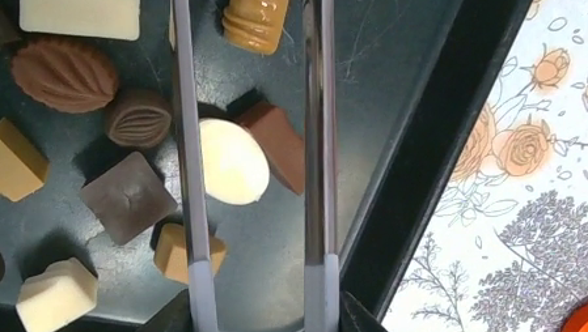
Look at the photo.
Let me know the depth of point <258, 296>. 255 mm
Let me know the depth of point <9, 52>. 188 mm
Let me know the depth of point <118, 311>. 233 mm
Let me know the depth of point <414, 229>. 244 mm
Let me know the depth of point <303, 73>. 229 mm
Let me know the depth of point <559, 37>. 268 mm
